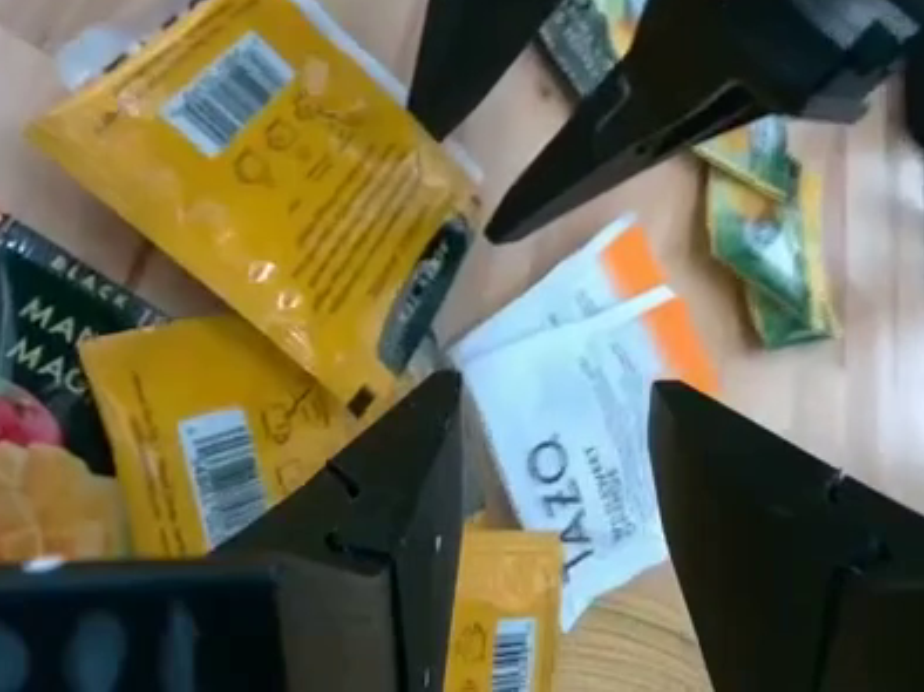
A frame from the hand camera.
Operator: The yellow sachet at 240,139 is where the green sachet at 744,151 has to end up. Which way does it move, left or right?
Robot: Left
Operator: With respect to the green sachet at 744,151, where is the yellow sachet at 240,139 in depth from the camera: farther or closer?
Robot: Closer
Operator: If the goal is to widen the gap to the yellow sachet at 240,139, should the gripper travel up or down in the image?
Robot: Down
